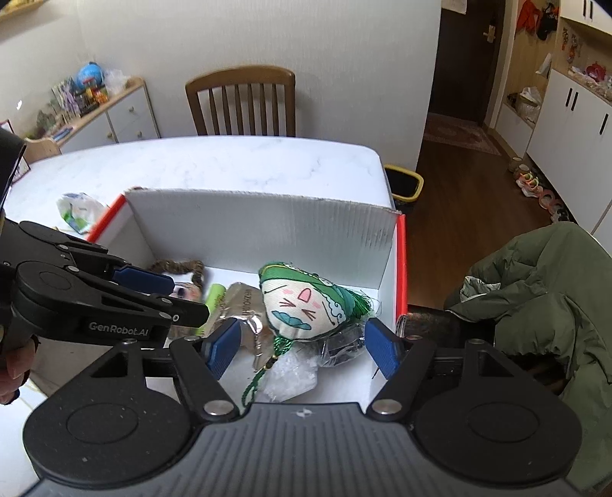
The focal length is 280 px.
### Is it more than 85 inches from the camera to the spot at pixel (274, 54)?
No

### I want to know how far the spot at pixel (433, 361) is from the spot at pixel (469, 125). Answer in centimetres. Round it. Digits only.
303

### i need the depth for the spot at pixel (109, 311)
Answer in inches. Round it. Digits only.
4

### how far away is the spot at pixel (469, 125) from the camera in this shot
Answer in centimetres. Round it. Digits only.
228

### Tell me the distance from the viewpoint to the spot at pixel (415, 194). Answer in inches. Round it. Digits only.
45

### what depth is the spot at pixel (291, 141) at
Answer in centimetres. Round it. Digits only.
52

